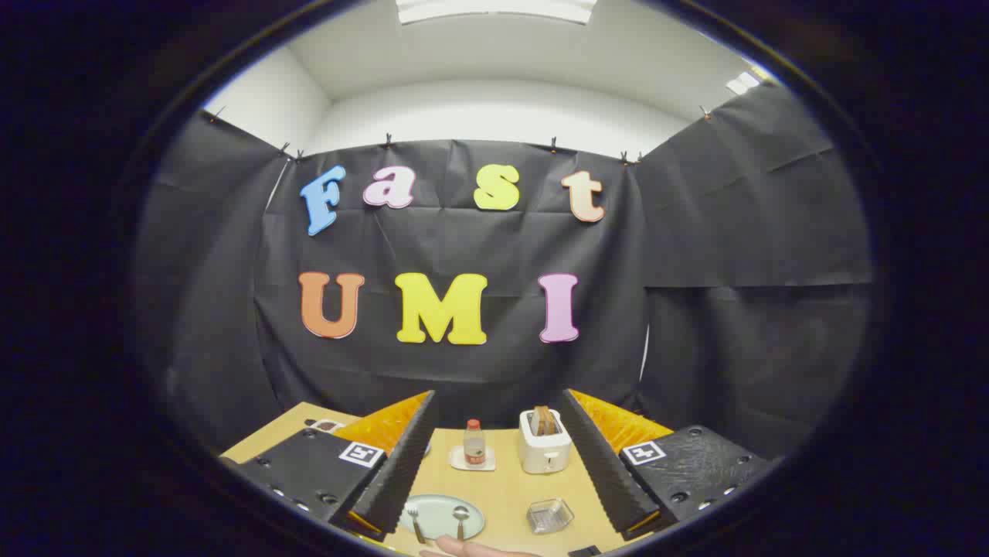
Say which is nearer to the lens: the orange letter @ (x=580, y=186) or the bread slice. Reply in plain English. Looks like the bread slice.
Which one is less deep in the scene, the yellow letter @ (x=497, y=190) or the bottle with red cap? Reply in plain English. the bottle with red cap
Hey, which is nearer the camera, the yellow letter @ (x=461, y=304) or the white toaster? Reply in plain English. The white toaster is nearer.
